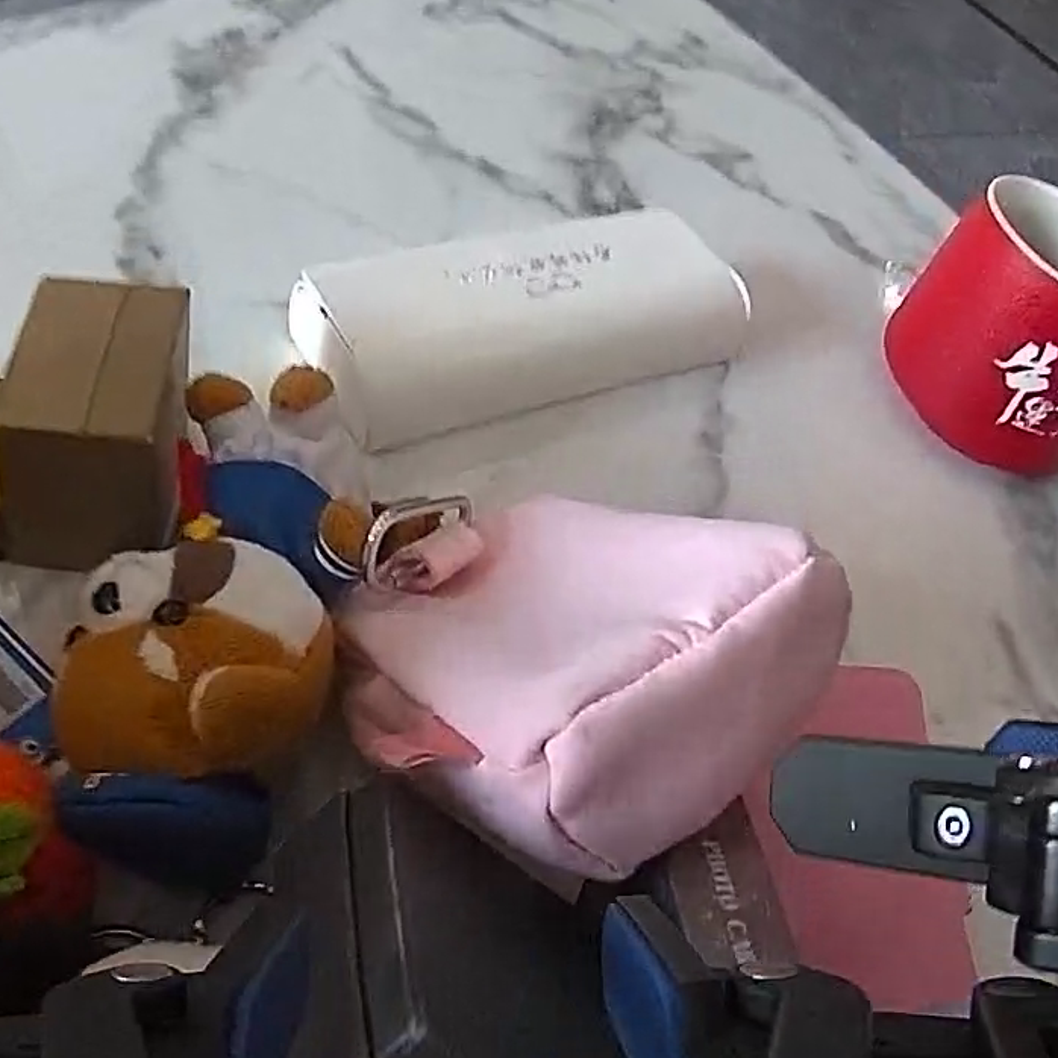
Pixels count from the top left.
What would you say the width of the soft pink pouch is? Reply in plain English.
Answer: The real-world width of the soft pink pouch is close to 9.8 cm.
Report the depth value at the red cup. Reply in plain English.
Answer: Relative to the camera, the red cup sits at a depth of 35.3 cm.
